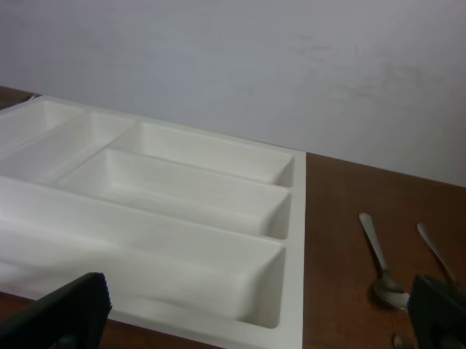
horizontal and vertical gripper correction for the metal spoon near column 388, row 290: Right by 5.4 inches, down by 6.9 inches
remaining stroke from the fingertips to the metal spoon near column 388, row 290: 6.9 inches
